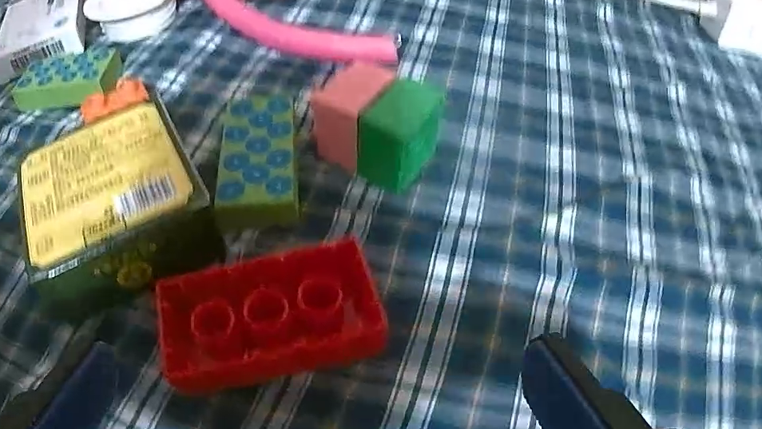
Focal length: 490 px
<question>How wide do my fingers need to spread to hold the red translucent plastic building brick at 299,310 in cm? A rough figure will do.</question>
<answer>4 centimetres.</answer>
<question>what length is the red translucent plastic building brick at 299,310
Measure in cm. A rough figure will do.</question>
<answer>6 centimetres.</answer>
